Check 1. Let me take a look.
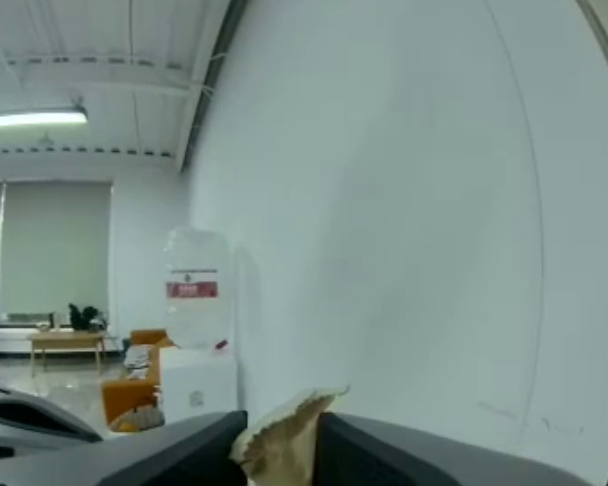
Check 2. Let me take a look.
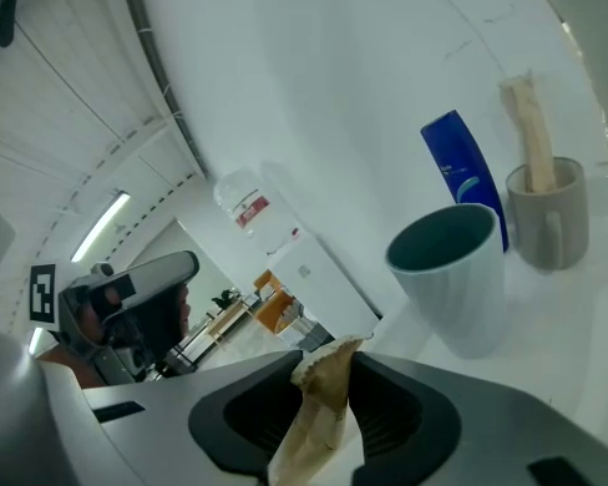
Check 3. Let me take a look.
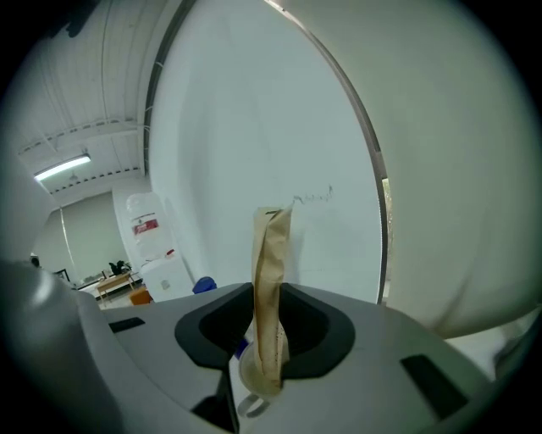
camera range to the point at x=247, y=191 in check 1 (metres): 0.99
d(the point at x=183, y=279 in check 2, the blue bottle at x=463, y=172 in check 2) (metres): 0.30
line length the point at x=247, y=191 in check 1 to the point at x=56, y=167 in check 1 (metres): 3.66
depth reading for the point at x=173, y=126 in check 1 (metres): 2.78
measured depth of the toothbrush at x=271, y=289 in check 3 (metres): 0.10
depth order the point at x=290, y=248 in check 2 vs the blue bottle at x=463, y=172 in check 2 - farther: point at x=290, y=248 in check 2
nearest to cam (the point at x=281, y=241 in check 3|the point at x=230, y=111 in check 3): point at x=281, y=241 in check 3
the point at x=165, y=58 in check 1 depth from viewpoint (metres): 1.81
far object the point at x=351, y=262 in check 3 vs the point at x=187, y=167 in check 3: point at x=187, y=167 in check 3
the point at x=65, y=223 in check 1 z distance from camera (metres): 2.84
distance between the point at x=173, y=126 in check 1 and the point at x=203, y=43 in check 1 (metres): 1.50
